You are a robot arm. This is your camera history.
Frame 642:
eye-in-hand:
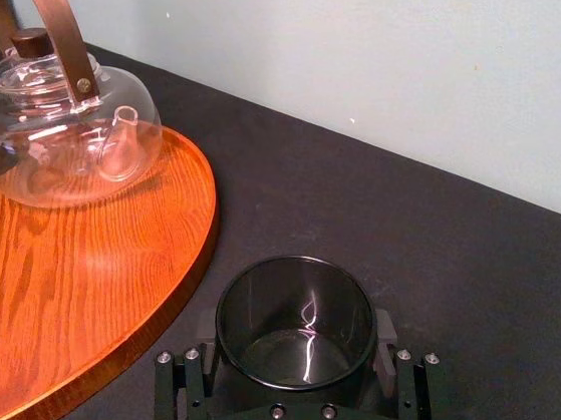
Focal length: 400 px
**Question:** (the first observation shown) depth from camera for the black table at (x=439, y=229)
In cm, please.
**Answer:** 29.7 centimeters

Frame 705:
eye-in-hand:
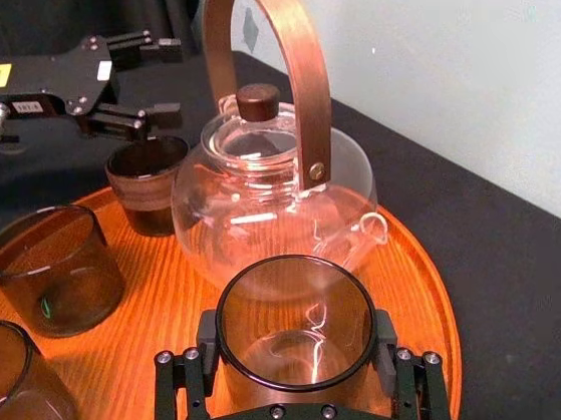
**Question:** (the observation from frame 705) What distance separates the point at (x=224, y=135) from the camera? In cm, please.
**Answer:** 25.7 centimeters

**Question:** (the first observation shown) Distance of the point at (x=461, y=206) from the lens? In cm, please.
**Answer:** 31.6 centimeters

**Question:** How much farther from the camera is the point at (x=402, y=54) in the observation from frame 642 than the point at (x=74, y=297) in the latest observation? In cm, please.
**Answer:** 8.3 centimeters

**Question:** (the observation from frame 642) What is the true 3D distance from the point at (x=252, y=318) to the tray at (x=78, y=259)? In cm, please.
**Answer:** 15.0 centimeters

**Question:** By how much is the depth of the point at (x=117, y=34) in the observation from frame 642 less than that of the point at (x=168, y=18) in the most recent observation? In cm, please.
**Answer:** 27.5 centimeters

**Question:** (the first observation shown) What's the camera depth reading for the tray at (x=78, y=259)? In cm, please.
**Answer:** 28.0 centimeters

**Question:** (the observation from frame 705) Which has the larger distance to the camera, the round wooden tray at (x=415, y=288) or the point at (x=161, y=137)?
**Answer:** The point at (x=161, y=137)

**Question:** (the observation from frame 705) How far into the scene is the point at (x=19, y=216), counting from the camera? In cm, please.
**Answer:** 38.5 centimeters

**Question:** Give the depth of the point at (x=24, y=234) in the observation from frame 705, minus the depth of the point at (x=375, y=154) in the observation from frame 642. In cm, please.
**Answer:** -11.1 centimeters

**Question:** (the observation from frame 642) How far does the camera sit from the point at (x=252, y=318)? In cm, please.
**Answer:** 20.5 centimeters

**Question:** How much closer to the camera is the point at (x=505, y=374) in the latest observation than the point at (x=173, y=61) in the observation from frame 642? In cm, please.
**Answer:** 34.3 centimeters

